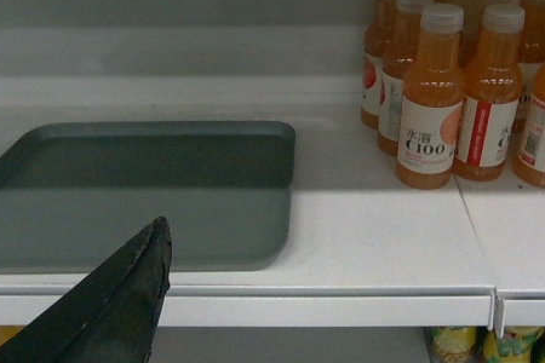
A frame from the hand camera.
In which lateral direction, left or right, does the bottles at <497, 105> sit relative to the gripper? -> My answer: right.
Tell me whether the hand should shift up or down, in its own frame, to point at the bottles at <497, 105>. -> It's down in the gripper's frame.
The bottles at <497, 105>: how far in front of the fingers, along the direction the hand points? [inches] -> The bottles at <497, 105>: 14.6 inches.
